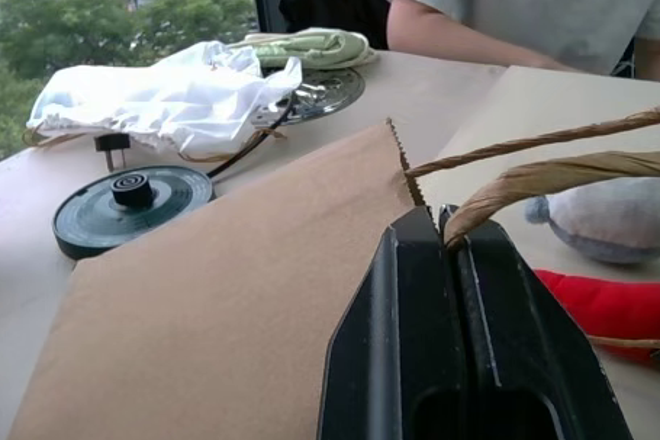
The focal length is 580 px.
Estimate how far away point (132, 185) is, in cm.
44.7
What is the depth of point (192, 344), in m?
0.141
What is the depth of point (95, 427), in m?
0.137
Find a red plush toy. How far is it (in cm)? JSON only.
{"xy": [609, 310], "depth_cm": 29.7}
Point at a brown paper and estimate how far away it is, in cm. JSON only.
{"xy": [167, 418], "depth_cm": 12.8}
